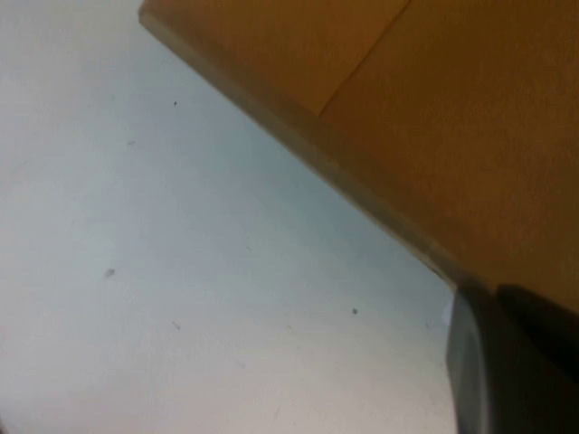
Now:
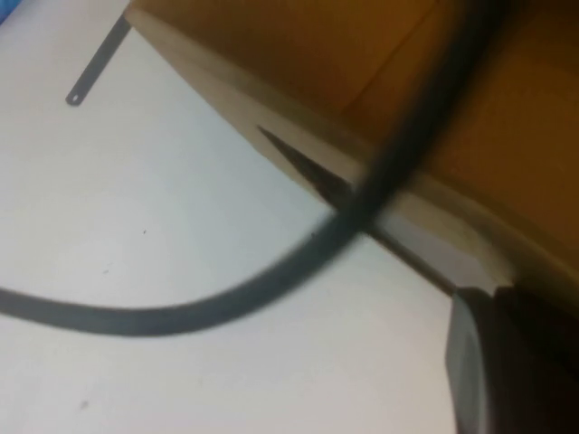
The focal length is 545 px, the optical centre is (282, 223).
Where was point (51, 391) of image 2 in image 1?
[71, 261]
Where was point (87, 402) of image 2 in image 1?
[115, 271]
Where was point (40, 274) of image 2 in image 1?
[55, 147]
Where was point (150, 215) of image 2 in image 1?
[185, 90]
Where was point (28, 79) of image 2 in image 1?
out of view
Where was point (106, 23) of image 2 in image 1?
out of view
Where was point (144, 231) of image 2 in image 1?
[178, 105]
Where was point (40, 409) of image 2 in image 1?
[58, 279]
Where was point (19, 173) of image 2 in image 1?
[27, 47]
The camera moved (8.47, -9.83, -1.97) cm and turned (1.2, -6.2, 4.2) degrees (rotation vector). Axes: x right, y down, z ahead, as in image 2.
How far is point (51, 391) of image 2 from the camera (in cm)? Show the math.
In image 1: (71, 261)
Lens distortion: small
Without the rotation = (71, 261) rotated by (-1.2, 6.2, -4.2) degrees = (140, 284)
Disparity in y = 284 − 391 = -107 px
Pixels from centre = 284 − 223 = 61 px
Depth = (focal length × move down − pixels from centre × move ahead) ÷ disparity = (545 × (-9.83) − 61 × (-1.97)) ÷ (-107) = (-5357.35 − (-120.17)) ÷ (-107) = -5237.18 ÷ (-107) = 48.9 cm
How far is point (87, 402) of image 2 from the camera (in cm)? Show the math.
In image 1: (115, 271)
Lens distortion: small
Without the rotation = (115, 271) rotated by (-1.2, 6.2, -4.2) degrees = (182, 291)
Disparity in y = 291 − 402 = -111 px
Pixels from centre = 291 − 223 = 68 px
Depth = (focal length × move down − pixels from centre × move ahead) ÷ disparity = (545 × (-9.83) − 68 × (-1.97)) ÷ (-111) = (-5357.35 − (-133.96)) ÷ (-111) = -5223.39 ÷ (-111) = 47.1 cm
